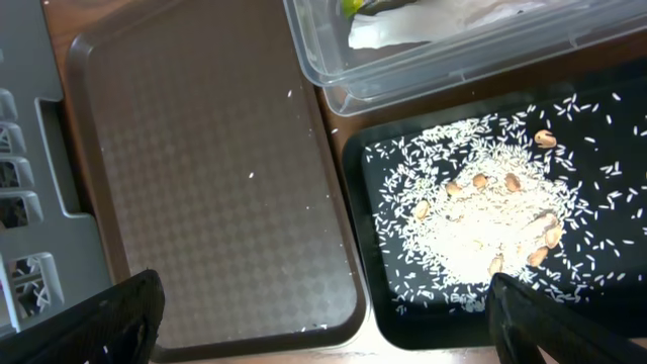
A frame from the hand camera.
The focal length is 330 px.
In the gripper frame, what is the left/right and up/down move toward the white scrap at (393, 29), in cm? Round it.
6 to the right, 7 up
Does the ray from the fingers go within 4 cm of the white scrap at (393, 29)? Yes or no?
no
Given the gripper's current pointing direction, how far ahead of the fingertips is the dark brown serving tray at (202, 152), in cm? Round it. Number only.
27
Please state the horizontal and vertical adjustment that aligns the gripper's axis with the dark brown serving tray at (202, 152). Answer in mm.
131 to the left, 50 down
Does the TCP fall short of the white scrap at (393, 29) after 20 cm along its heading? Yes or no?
yes
